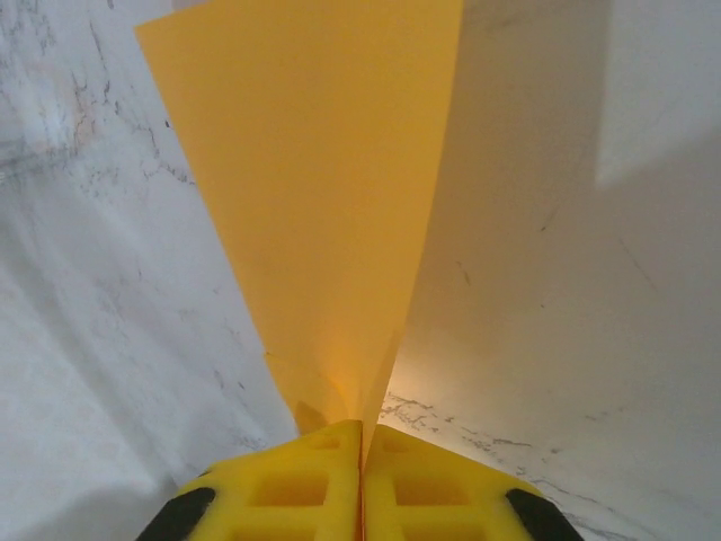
Q1. Where along the depth axis is the spot at pixel [277, 422], counting from the camera?
A1. 0.197 meters

Q2. Find the depth of the spot at pixel [303, 82].
A2. 0.089 meters

Q3. How far does the camera sit from the spot at pixel [404, 286]?
A3. 0.097 meters

Q4. Distance from the spot at pixel [437, 130] to the spot at pixel [303, 82]?
A4. 0.032 meters

Q5. Between the spot at pixel [437, 130] and the spot at pixel [319, 158], which is further from where the shot was taken?
A5. the spot at pixel [319, 158]

Q6. distance from the spot at pixel [336, 184] to the spot at pixel [531, 369]?
A6. 0.055 meters

Q7. what depth is the spot at pixel [531, 369] at
A7. 0.084 meters

Q8. Please tell me the depth of the spot at pixel [336, 184] as seen from the camera.
A8. 0.096 meters

